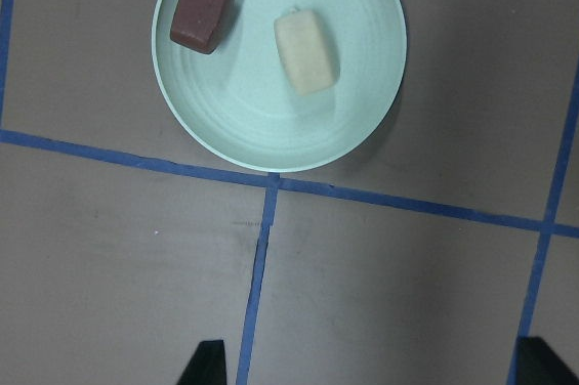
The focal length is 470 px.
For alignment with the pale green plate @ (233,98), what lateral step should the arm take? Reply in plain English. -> Compared with the fingertips, the pale green plate sits off to the side by 3.7 inches left.
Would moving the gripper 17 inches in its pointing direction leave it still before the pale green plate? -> No.
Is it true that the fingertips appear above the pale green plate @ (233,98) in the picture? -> No.
